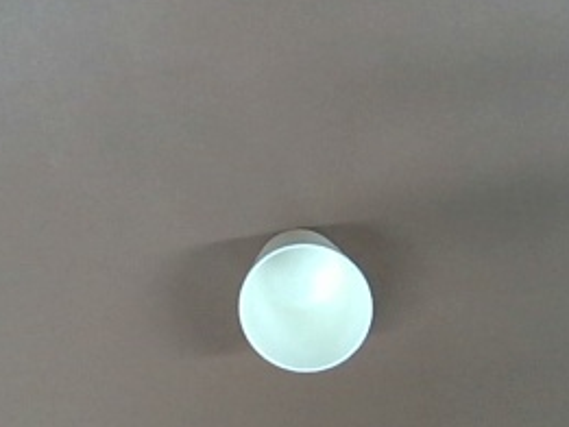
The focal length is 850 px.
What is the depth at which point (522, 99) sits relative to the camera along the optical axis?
0.56 metres

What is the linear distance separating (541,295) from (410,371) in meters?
0.10

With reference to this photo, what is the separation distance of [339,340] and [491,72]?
20.2 centimetres

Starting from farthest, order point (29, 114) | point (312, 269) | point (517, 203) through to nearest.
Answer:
point (517, 203), point (29, 114), point (312, 269)

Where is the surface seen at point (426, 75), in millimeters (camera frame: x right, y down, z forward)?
(90, -89, 554)

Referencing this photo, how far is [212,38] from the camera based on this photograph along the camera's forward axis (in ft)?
1.77

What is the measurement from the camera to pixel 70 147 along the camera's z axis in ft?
1.79

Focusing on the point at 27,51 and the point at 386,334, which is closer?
the point at 27,51

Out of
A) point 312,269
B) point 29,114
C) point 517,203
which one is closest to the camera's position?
point 312,269

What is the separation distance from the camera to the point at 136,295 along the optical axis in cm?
56.9

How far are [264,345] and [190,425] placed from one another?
13.0 cm

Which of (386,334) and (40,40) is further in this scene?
(386,334)

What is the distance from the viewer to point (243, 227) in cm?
56.5

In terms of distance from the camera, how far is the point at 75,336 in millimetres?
572

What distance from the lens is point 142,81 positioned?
540 mm

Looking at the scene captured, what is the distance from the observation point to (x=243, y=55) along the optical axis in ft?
1.78

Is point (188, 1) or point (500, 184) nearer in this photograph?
point (188, 1)

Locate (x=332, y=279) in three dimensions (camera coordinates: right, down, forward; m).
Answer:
(0.027, 0.038, 0.498)

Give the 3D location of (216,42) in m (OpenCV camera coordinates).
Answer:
(-0.044, -0.110, 0.539)

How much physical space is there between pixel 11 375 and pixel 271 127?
0.814 feet

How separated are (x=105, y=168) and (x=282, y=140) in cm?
11.8

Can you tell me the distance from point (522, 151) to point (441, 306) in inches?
4.56

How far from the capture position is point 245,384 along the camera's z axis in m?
0.59
